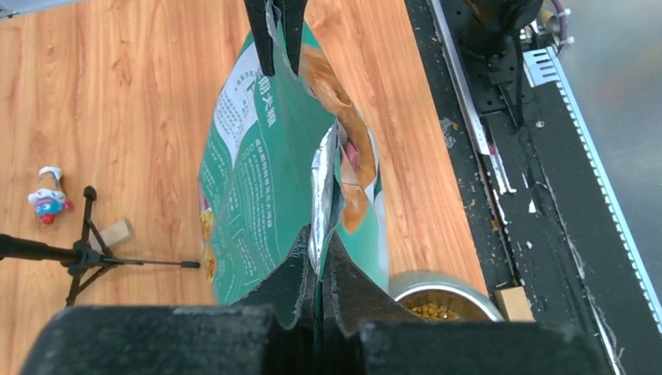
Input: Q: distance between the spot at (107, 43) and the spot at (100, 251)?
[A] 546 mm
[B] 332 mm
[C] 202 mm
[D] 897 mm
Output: [B] 332 mm
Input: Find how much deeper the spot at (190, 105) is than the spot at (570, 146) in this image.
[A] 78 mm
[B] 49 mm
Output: [A] 78 mm
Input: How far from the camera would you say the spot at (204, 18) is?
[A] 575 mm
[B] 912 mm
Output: [A] 575 mm
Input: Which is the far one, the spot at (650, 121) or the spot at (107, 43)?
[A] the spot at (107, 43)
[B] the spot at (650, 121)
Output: [A] the spot at (107, 43)
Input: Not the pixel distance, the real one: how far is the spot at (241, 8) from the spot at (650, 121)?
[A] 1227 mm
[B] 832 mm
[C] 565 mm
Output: [C] 565 mm
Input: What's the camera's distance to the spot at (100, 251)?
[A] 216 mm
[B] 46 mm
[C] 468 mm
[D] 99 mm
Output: [C] 468 mm
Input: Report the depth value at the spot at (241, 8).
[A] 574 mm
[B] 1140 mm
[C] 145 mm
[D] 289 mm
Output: [A] 574 mm
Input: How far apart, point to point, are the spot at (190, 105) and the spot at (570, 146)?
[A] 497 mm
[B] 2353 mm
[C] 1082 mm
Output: [A] 497 mm
